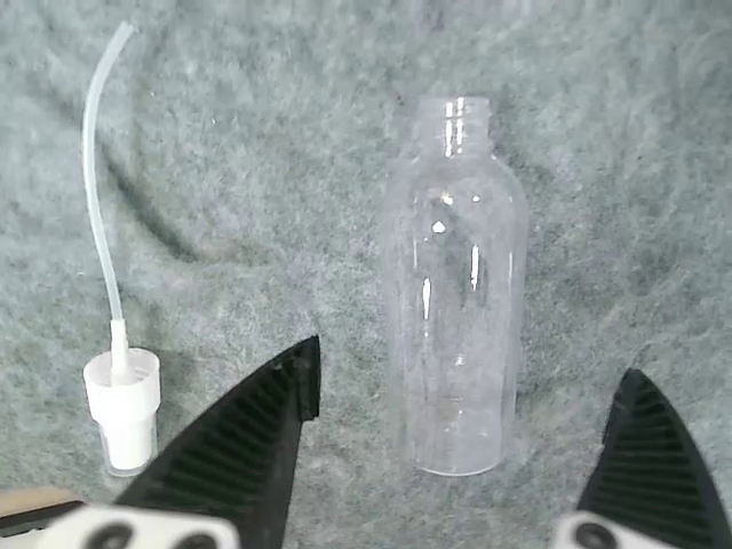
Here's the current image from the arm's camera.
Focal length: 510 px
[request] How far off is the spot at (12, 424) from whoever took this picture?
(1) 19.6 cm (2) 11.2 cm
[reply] 1
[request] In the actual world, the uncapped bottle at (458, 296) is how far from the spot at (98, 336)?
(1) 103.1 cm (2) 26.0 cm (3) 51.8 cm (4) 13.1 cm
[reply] 4
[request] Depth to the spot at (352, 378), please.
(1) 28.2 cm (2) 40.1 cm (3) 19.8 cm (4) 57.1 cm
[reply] 3
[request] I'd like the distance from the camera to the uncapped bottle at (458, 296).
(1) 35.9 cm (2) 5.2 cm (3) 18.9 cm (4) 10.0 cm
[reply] 3
